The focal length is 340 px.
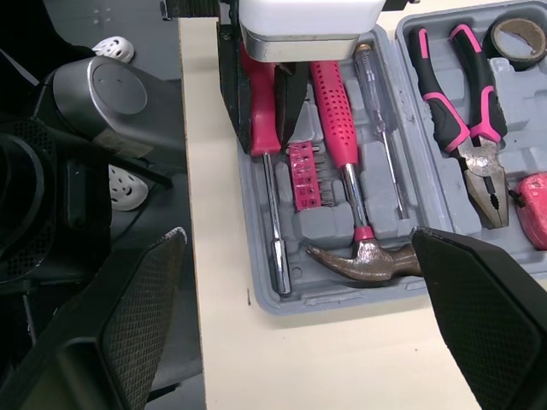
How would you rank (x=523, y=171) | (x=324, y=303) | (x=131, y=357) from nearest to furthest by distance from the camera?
(x=131, y=357), (x=324, y=303), (x=523, y=171)

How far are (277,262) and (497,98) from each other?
0.192 meters

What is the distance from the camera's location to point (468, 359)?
0.074 meters

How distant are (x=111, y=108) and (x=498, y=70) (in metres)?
0.329

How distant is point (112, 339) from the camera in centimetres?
5.8

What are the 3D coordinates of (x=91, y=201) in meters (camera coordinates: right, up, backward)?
(-0.151, 0.004, -0.275)

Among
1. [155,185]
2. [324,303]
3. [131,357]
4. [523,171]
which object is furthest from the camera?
[155,185]

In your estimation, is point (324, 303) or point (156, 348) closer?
point (156, 348)

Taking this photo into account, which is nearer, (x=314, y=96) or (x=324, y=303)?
(x=324, y=303)

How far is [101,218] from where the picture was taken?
0.945ft

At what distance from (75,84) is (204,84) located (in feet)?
0.453

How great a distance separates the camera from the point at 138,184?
941 mm

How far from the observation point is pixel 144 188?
95.6 cm

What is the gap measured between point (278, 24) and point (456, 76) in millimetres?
210

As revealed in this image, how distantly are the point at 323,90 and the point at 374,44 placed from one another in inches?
2.12

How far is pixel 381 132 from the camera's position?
0.233 meters

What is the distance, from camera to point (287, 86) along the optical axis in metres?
0.186

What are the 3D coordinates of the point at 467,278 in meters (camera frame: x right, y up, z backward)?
(0.043, -0.016, -0.074)

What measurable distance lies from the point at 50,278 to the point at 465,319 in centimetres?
28.3

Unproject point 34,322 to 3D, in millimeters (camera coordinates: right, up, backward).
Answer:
(-185, -90, -255)

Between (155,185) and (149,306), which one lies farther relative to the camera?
(155,185)

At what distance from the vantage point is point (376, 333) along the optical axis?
0.212m

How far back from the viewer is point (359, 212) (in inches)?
8.46
